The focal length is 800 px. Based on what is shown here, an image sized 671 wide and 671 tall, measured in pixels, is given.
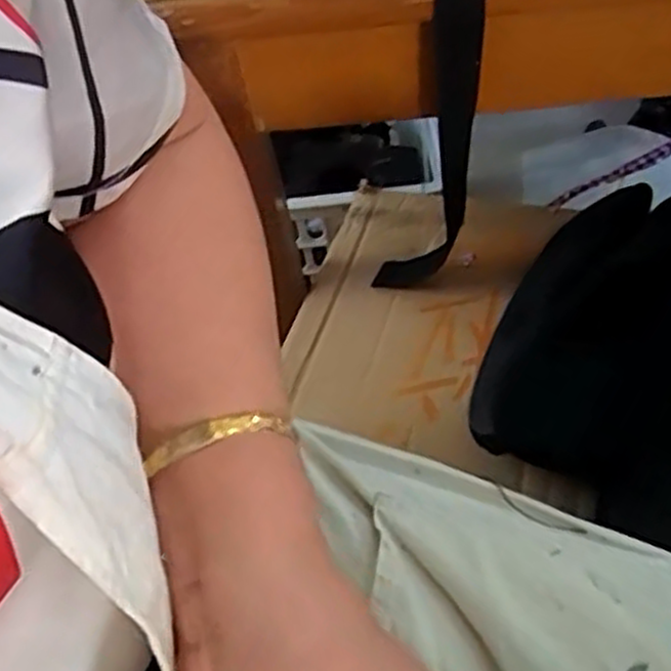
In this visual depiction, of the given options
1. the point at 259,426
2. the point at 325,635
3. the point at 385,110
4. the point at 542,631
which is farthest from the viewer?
the point at 385,110

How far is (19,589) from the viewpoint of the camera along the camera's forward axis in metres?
0.258

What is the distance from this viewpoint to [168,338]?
0.977 ft

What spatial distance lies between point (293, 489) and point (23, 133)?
0.504ft

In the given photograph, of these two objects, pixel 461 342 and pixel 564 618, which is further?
pixel 461 342

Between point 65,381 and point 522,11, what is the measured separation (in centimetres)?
38.7

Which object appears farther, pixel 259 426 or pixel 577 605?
pixel 577 605

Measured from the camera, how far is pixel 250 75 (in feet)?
1.751

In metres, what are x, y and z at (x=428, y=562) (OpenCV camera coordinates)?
(0.041, 0.095, 0.359)

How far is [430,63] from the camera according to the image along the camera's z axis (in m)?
0.514

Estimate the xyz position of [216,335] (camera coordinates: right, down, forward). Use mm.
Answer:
(-43, -2, 303)

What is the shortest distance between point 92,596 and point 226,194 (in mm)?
155

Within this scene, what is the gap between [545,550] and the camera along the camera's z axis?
364 millimetres

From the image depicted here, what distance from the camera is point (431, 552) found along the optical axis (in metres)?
0.361

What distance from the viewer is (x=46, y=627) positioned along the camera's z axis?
0.868ft

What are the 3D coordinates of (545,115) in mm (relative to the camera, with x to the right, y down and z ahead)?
(319, -333, 1150)

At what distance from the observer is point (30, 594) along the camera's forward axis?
260 millimetres

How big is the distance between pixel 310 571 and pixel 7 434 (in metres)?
0.120

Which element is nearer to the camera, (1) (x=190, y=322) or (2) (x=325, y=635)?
(2) (x=325, y=635)

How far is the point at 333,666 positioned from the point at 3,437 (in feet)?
0.416

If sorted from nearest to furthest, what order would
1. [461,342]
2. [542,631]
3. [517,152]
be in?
1. [542,631]
2. [461,342]
3. [517,152]

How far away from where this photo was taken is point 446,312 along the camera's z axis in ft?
2.139

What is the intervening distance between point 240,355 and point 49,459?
11.3 centimetres
